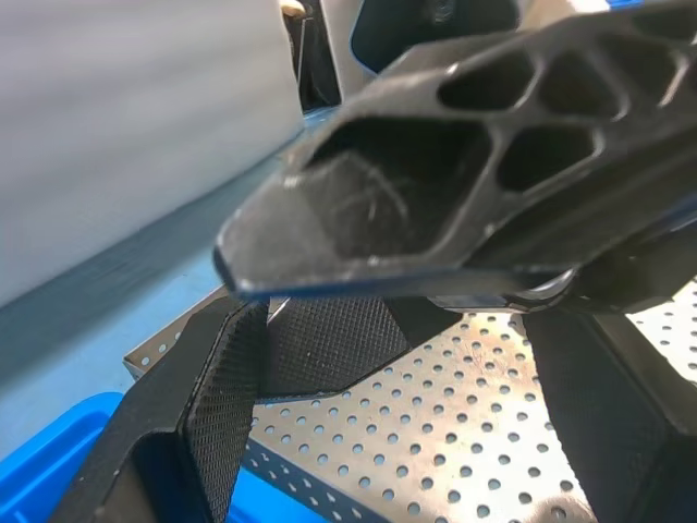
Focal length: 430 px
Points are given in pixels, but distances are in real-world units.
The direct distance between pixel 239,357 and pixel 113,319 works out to 39.2 cm.
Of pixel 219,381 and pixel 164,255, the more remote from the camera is pixel 164,255.
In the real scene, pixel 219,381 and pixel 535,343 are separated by 6.2 cm, point to point.
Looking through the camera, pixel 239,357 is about 7.7 cm away.
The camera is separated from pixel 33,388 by 34.0 cm.
